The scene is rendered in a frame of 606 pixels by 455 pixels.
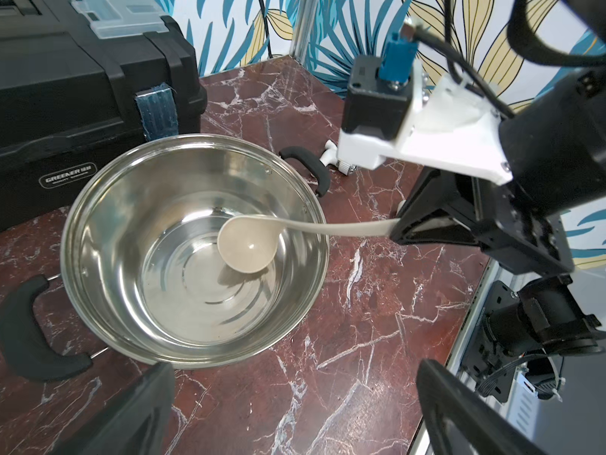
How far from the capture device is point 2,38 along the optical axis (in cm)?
23.5

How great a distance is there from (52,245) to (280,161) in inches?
12.41

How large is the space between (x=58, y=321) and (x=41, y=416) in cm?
8.7

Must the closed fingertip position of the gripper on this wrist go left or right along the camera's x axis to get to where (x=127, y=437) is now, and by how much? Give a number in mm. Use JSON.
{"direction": "left", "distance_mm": 47}

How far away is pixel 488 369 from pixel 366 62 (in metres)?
0.462

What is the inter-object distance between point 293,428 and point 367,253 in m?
0.269

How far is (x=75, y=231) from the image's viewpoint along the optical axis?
228mm

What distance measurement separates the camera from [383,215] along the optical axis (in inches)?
20.32

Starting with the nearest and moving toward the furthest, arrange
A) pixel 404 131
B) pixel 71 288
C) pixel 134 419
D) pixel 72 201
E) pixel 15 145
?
pixel 134 419, pixel 404 131, pixel 71 288, pixel 15 145, pixel 72 201

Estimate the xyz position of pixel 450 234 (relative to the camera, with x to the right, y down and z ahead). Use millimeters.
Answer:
(113, 5, 199)

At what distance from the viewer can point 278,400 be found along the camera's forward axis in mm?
308

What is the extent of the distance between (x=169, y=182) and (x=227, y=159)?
0.081 meters

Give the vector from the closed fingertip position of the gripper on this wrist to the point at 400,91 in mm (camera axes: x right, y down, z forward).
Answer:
(49, -110, 27)

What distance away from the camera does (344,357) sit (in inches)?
13.97

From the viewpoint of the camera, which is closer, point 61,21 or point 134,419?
point 134,419

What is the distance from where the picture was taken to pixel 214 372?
30.3 centimetres

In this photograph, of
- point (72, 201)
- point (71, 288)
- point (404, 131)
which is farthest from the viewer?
point (72, 201)

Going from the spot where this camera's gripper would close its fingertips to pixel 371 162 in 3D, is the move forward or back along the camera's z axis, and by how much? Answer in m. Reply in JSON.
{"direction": "forward", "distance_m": 0.057}

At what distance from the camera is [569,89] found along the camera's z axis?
11.9 centimetres

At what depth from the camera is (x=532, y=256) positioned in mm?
137

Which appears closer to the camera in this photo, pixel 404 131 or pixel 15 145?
pixel 404 131

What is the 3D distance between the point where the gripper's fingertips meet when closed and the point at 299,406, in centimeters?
26.4

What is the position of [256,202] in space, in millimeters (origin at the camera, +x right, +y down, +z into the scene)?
(-70, -35, 384)

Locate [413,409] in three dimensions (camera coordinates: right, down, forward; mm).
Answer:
(147, 228, 346)

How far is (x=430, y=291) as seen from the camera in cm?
45.4

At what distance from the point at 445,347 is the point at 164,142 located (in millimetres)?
487

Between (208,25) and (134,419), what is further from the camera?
(208,25)
